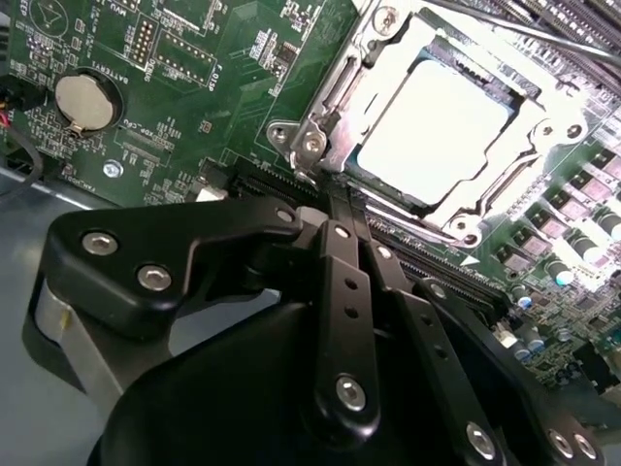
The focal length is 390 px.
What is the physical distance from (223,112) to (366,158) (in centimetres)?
5.5

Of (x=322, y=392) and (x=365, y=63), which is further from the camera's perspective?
(x=365, y=63)

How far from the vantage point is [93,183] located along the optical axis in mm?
159

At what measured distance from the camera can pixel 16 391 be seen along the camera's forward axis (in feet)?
0.814

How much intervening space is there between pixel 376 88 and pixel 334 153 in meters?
0.027

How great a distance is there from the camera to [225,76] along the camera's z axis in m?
0.135

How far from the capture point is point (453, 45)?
0.123 metres

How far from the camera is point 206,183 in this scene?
0.507 feet

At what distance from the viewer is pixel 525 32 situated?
0.123 m

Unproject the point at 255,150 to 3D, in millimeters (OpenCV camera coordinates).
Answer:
(-21, -31, 150)

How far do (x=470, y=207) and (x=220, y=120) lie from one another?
0.342 ft

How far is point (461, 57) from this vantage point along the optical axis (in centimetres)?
12.5

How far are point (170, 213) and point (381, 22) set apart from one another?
87 millimetres

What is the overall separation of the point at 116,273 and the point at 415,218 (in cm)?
12.0

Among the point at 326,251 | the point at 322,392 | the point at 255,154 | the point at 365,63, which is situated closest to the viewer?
the point at 322,392

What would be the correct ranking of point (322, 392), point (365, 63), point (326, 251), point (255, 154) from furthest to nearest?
point (255, 154) → point (365, 63) → point (326, 251) → point (322, 392)

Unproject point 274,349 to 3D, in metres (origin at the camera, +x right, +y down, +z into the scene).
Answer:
(-0.007, 0.023, 0.073)

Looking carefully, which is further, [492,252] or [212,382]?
[492,252]

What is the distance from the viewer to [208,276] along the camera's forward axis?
0.096m

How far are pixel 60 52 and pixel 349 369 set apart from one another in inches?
5.63

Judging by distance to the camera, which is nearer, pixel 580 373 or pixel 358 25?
pixel 358 25

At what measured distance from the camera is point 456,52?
12.5cm

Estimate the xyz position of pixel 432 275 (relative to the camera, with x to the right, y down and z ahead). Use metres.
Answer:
(0.057, 0.020, 0.177)
